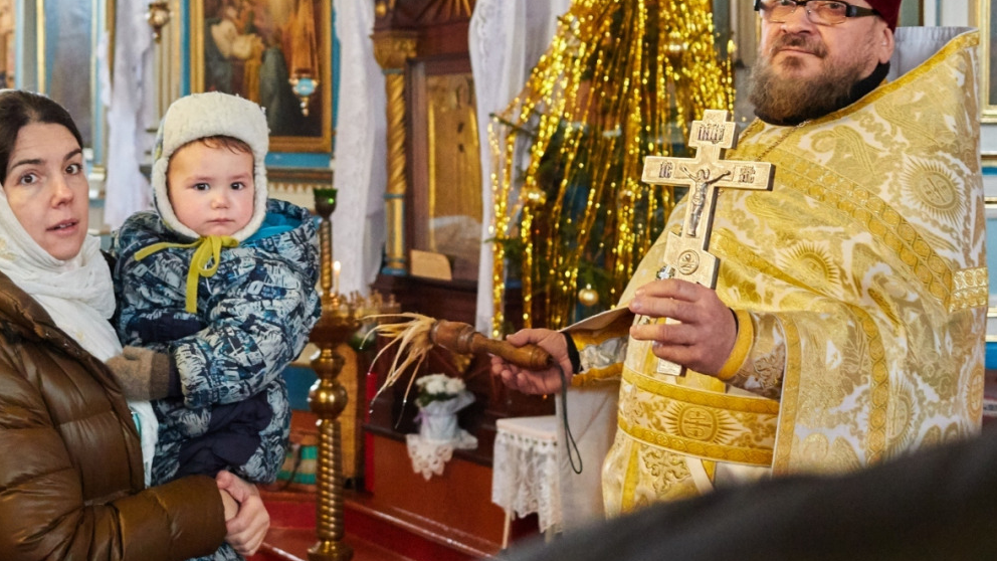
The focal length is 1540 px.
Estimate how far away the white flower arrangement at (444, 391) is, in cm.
623.8
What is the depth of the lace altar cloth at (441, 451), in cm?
617.4
